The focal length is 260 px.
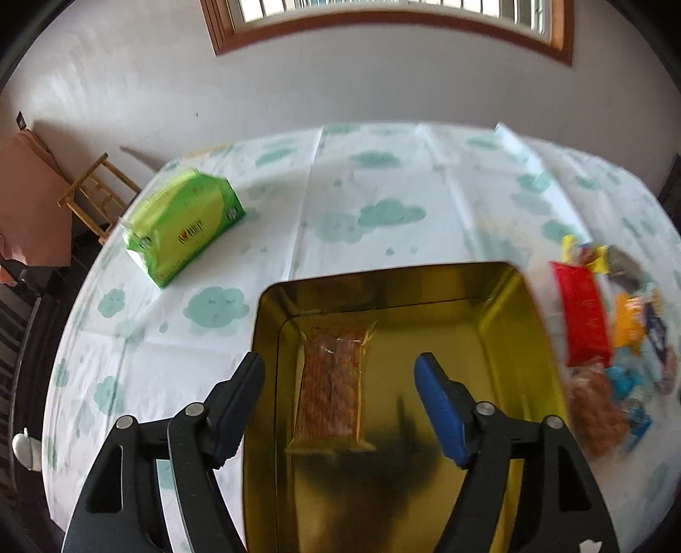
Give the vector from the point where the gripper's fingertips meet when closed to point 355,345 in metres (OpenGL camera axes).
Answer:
(0.010, -0.001, -0.034)

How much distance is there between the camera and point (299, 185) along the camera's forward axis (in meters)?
0.31

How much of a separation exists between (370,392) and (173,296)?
8.49 inches

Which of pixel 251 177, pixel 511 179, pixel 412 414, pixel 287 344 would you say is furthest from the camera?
pixel 251 177

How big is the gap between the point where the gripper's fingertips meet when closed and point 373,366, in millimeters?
54

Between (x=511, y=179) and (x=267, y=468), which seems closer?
(x=267, y=468)

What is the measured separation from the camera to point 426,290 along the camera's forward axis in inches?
6.89

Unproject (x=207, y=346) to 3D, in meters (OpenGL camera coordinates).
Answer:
(-0.112, -0.049, -0.199)

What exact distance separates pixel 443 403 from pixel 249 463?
0.339 ft

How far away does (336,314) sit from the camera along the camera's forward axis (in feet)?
0.63

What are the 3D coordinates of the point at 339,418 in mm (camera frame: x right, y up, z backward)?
(0, -75, -139)

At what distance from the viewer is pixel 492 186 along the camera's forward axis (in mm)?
271

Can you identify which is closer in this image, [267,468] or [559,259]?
[267,468]

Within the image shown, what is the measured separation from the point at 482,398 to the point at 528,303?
0.07m

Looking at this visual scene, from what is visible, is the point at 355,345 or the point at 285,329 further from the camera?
the point at 285,329

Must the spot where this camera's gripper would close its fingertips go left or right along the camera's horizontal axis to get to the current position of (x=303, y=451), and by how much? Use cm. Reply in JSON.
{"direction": "left", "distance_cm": 2.1}

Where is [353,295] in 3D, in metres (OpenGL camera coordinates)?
(0.010, -0.004, -0.178)

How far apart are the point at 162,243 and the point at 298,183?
0.586ft

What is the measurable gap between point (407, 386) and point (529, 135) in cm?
135.5

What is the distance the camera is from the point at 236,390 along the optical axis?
0.08m

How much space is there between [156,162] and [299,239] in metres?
1.43

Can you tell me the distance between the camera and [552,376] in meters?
0.11

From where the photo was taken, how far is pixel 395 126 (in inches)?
15.27

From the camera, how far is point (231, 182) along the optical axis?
342 millimetres

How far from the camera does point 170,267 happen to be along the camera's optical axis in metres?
0.24

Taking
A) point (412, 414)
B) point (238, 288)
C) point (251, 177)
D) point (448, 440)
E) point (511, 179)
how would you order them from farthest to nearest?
point (251, 177) > point (511, 179) > point (238, 288) > point (412, 414) > point (448, 440)

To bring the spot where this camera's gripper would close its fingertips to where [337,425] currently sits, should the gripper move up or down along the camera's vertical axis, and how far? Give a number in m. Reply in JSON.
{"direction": "down", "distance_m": 0.044}
